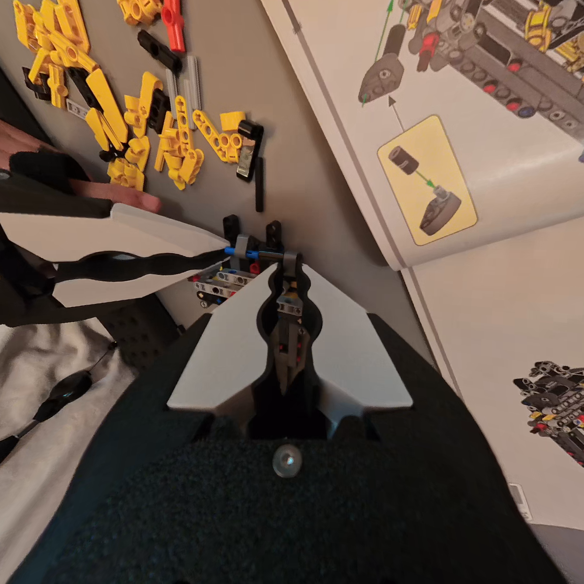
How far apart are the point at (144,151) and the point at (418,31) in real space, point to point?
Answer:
17 centimeters
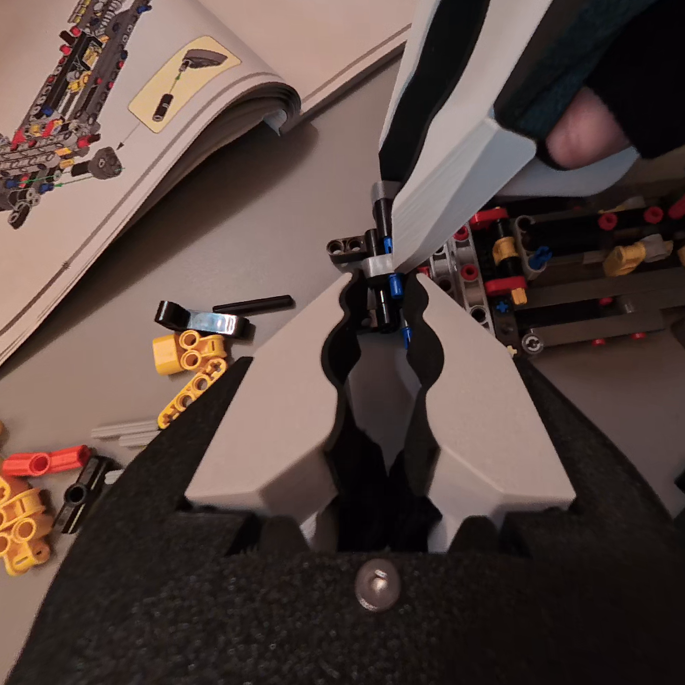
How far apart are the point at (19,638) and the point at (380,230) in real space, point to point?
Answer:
18 centimeters
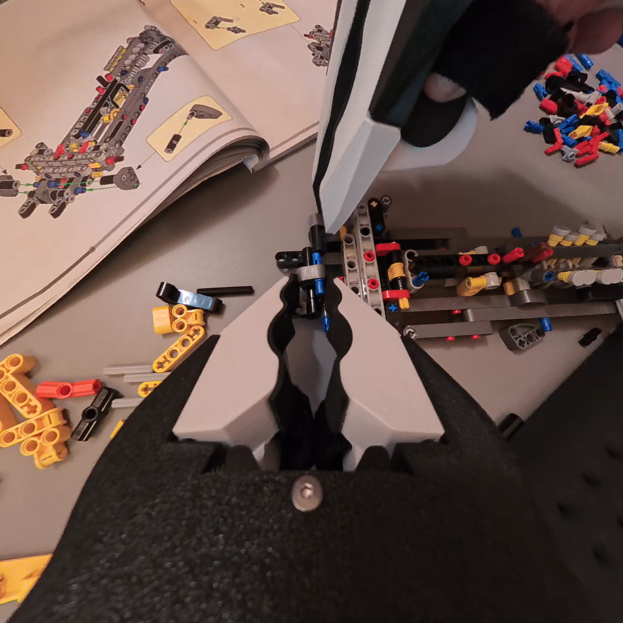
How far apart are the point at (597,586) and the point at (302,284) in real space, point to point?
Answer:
20 centimeters
